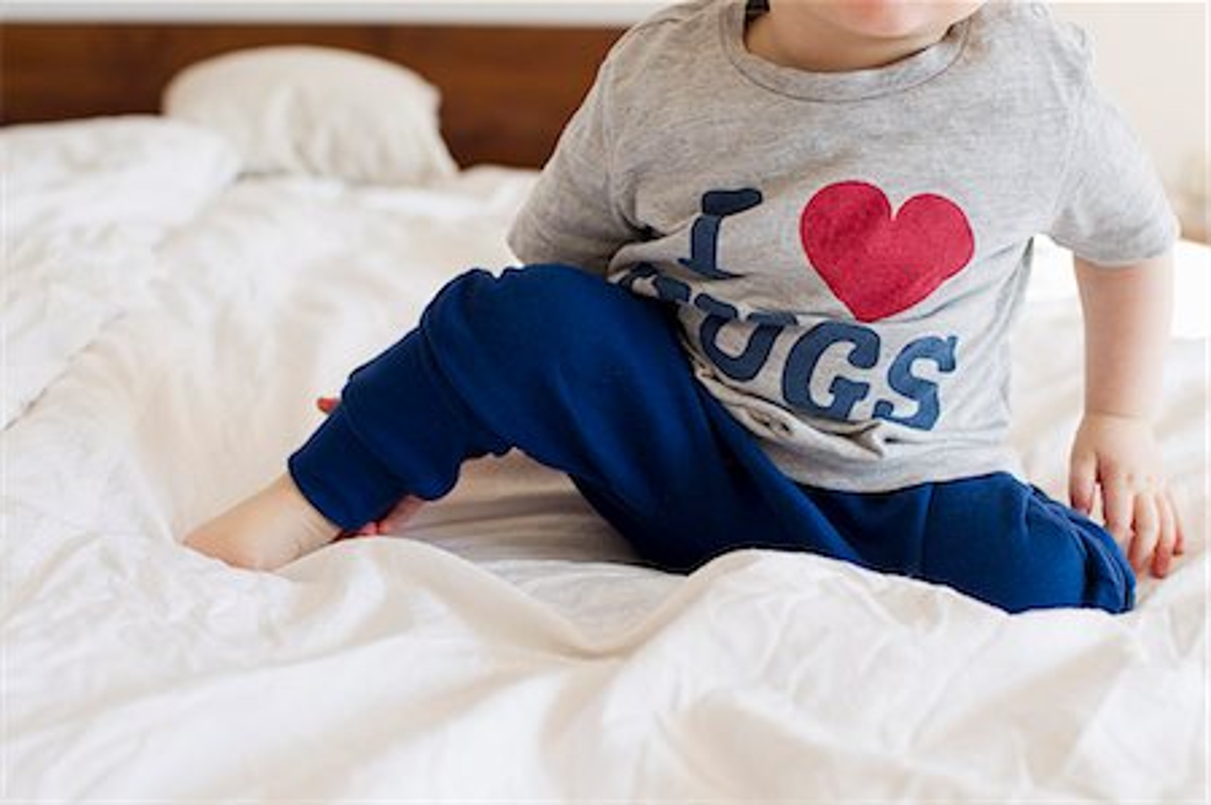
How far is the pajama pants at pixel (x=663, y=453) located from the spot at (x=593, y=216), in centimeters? 17.2
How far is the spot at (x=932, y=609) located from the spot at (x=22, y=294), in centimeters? 86.6
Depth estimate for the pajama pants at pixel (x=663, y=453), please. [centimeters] 127.3
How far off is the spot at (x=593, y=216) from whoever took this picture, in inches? 53.2
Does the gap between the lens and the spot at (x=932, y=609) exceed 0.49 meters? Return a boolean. True
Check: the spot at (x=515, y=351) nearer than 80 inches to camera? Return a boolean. True
